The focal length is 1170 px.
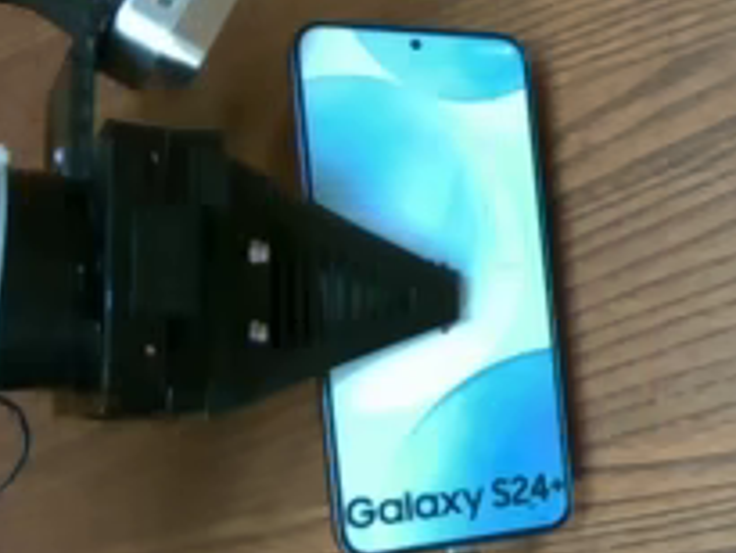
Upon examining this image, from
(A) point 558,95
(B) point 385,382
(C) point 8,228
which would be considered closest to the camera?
(C) point 8,228

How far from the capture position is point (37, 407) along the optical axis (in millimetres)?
526

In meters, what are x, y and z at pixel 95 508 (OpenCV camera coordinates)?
(-0.106, 0.095, 0.504)

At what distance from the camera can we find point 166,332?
0.998ft

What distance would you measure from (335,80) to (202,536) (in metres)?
0.20

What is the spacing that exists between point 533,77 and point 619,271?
74 mm

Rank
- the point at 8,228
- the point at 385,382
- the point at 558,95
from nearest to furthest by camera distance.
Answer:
1. the point at 8,228
2. the point at 385,382
3. the point at 558,95

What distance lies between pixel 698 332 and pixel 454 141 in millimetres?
97

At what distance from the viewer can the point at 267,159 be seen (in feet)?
1.52

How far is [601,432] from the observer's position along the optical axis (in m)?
0.38

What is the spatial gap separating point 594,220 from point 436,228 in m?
0.06

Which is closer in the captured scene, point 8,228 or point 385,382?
point 8,228

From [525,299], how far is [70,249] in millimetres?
131

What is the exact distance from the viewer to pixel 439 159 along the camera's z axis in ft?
1.20

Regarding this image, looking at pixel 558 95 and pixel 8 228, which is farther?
pixel 558 95

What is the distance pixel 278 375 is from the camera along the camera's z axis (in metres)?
0.32

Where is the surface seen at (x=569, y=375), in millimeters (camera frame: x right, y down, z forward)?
(67, 33, 387)

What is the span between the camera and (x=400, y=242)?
14.10 inches

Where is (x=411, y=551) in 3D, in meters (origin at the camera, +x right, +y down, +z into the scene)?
(0.013, 0.081, 0.347)

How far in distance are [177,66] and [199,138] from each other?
2.9cm

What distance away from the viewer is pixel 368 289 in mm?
331

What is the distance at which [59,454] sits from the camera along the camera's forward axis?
1.697 feet
